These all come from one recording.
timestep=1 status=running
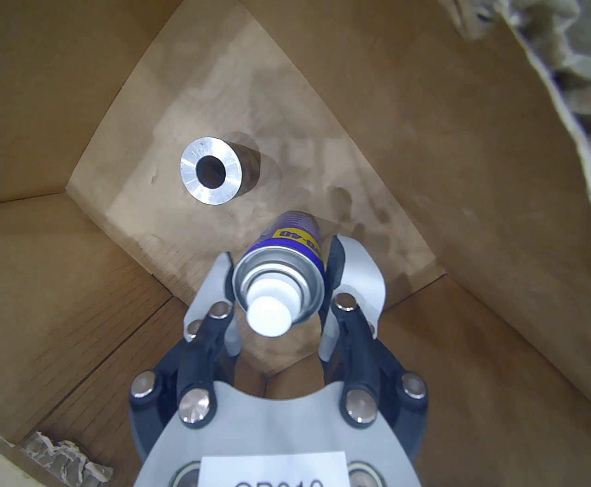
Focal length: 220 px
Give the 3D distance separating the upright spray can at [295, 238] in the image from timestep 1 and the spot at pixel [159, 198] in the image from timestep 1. 148 mm
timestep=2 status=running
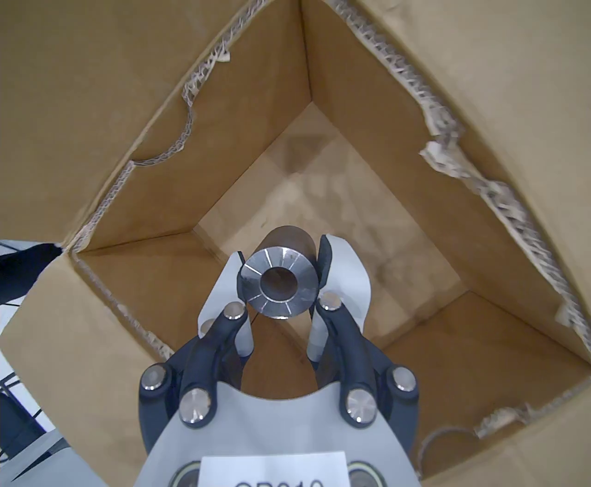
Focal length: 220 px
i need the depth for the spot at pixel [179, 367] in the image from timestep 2 75 mm
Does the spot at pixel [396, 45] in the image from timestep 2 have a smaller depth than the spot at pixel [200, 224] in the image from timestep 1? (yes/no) yes
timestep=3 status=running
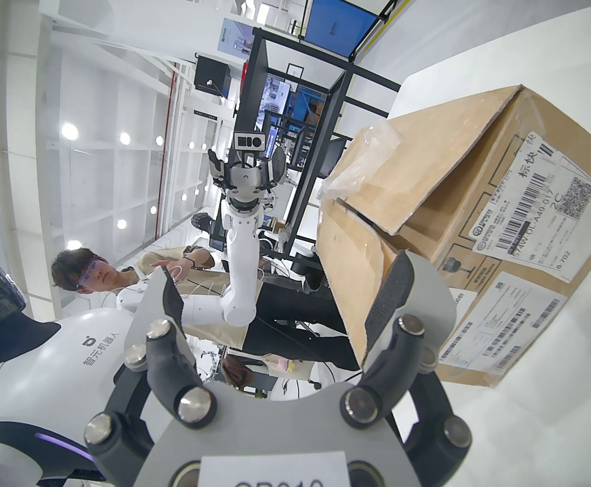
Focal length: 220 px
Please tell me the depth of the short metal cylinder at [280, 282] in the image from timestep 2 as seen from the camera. 111 mm
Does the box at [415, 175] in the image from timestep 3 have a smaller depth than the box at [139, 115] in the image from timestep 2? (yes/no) no
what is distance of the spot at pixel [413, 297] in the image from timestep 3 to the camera 79 mm
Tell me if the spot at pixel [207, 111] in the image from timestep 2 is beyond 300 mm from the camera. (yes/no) no
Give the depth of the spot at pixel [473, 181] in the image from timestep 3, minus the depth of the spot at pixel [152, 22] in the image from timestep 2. 55 mm
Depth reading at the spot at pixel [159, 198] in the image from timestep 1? 193 mm
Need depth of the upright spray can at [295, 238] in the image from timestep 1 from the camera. 108 mm
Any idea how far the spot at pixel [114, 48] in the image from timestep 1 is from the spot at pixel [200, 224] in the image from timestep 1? 134 mm
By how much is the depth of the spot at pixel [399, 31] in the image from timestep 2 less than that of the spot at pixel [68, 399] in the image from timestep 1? 27 mm
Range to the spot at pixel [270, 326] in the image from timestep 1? 85 mm
